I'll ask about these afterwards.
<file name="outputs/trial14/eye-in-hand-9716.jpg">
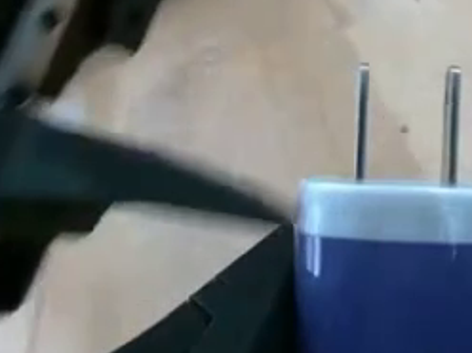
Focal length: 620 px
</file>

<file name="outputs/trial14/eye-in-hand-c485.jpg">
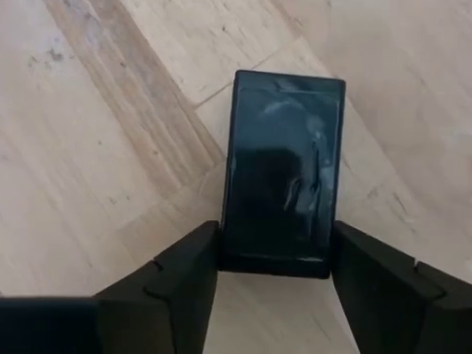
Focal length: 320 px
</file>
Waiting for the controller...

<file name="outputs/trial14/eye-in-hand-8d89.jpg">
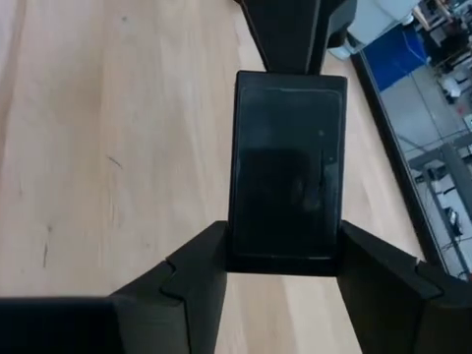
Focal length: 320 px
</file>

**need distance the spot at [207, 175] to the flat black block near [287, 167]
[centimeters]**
15.3

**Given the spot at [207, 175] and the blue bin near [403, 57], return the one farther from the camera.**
blue bin near [403, 57]

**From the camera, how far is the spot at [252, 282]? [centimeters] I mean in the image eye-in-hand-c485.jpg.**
11.3

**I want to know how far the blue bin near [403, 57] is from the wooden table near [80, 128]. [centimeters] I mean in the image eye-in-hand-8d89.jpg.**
317.4

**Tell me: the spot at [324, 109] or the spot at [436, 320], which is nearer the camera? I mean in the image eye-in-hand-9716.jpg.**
spot at [436, 320]

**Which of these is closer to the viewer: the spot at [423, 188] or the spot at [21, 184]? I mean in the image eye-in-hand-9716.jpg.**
spot at [423, 188]

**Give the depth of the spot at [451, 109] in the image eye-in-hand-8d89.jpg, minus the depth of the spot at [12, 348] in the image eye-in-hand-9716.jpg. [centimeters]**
459.9

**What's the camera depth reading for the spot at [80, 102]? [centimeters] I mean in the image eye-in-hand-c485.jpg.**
11.5

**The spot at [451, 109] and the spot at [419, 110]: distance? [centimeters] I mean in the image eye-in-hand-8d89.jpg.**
137.1

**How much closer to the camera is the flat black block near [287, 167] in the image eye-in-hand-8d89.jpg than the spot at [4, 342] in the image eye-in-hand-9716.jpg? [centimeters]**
21.6

